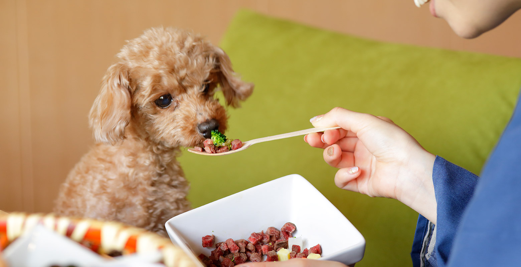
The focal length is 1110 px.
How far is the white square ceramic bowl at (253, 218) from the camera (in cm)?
96.9
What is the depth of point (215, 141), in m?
1.00
